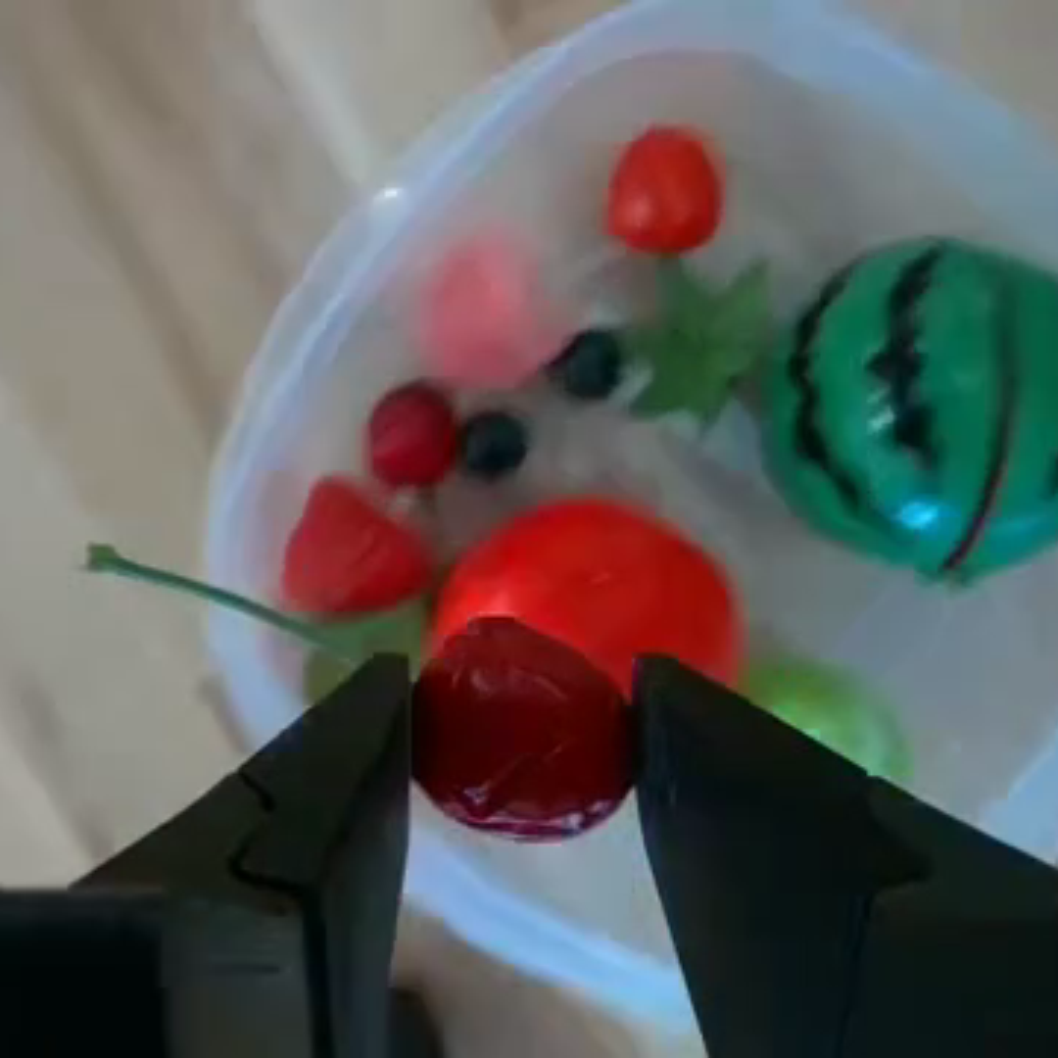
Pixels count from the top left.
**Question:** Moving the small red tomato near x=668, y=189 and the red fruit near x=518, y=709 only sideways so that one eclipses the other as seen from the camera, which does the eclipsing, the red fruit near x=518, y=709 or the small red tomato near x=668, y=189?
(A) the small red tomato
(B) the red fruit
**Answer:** B

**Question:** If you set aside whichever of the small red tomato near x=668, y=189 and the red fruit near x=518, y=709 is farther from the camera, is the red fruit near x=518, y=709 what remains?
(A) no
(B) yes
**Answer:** B

